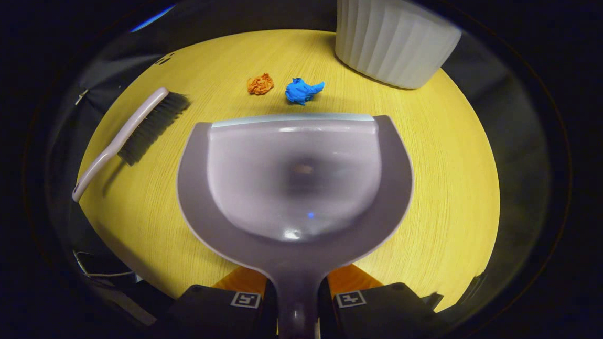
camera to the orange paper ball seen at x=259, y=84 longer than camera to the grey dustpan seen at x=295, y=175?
yep

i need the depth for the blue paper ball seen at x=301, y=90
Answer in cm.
18 cm

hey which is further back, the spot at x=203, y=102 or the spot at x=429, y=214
the spot at x=203, y=102

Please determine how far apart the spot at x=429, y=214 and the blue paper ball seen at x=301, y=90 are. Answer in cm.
21 cm

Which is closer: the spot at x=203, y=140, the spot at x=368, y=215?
the spot at x=368, y=215

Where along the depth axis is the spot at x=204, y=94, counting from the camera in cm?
21 cm

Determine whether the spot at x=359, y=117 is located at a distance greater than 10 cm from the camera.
yep

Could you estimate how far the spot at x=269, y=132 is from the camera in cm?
16 cm

